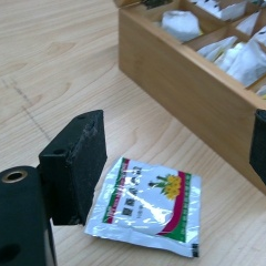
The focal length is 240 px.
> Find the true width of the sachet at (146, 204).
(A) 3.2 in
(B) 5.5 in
A
